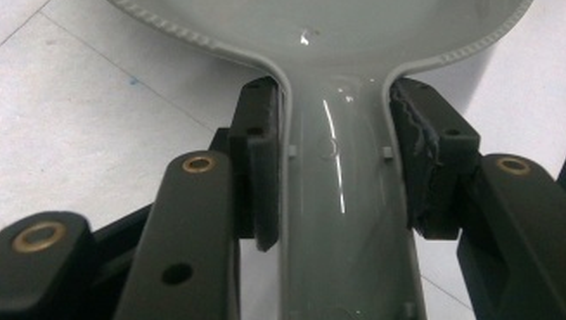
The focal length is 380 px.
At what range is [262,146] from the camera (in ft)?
0.260

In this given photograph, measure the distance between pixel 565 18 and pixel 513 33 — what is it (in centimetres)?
3.1

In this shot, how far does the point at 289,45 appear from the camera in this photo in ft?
0.422

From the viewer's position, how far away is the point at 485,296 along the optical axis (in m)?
0.071

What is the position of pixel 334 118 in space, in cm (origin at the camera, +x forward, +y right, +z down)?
(10.0, 1.4, -1.1)

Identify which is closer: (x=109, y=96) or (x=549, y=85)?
(x=109, y=96)

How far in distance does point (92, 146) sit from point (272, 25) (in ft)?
0.240

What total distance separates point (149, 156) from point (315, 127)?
61 millimetres

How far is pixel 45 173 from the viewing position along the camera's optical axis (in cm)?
12.4

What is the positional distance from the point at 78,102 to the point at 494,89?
6.20 inches

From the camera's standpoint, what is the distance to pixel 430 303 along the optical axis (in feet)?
0.421

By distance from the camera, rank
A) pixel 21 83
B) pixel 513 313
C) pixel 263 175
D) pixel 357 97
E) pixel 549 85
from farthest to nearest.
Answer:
pixel 549 85
pixel 21 83
pixel 357 97
pixel 263 175
pixel 513 313

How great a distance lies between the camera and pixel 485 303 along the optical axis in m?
0.071

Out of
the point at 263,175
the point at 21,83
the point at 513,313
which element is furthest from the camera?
the point at 21,83

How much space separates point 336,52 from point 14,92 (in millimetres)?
109

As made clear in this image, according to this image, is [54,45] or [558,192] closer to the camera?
[558,192]

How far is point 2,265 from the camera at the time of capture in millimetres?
57

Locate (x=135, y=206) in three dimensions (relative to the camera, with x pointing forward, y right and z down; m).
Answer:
(0.124, -0.047, 0.015)

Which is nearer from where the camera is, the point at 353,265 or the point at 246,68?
the point at 353,265

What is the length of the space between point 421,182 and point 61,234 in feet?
0.230

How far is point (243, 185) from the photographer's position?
0.276ft

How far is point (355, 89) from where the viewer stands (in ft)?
0.341

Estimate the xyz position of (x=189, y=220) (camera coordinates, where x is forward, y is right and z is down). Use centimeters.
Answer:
(6.4, -1.5, 1.0)
